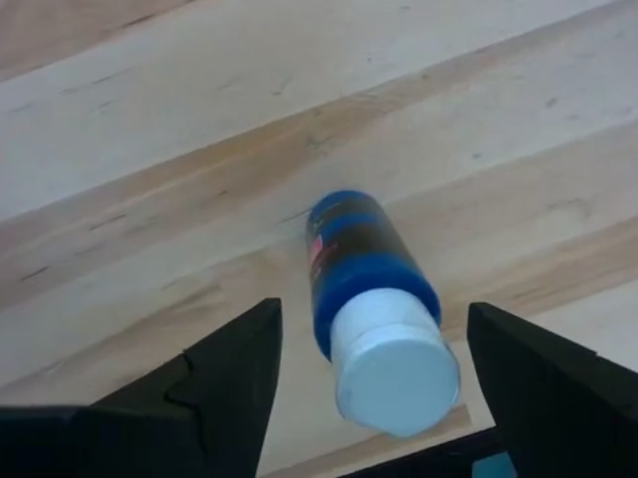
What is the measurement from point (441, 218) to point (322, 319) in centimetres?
9.3

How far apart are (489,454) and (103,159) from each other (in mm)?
239

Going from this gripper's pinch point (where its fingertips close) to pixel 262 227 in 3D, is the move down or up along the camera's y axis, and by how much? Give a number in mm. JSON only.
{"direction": "up", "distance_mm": 25}

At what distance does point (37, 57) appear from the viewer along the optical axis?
0.498ft

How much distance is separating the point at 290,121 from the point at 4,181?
110mm

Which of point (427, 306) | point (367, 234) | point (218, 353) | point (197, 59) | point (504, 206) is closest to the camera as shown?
point (218, 353)

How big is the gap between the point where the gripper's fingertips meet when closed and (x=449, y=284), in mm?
95

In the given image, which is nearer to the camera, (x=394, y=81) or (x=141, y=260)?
(x=394, y=81)

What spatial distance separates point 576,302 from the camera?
0.655ft

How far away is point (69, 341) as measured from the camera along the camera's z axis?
0.19m

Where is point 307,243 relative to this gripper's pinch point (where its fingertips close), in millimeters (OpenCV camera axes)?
(-19, -18, 67)

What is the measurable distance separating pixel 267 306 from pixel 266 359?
16mm

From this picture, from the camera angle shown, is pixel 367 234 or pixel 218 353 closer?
pixel 218 353

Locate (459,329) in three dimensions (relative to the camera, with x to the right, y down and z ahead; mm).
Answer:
(67, 43, 202)

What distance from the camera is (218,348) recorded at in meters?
0.08

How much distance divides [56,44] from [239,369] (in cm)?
14.0

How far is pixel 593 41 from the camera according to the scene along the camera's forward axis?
0.16m

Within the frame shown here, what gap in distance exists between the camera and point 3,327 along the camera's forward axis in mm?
189

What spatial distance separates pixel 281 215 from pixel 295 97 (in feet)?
0.15

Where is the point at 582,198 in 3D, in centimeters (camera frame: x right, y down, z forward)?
(11.4, -1.8, 18.1)

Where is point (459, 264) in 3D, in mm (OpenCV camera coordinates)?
(63, 12, 189)

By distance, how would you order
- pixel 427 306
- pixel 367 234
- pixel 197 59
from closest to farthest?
pixel 427 306 < pixel 367 234 < pixel 197 59

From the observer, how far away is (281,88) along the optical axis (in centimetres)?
15.9

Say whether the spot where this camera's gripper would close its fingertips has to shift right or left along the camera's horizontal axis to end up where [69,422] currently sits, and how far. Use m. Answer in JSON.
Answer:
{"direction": "left", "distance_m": 0.036}

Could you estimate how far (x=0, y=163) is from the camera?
6.47 inches

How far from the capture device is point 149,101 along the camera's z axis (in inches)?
6.25

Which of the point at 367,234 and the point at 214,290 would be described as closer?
the point at 367,234
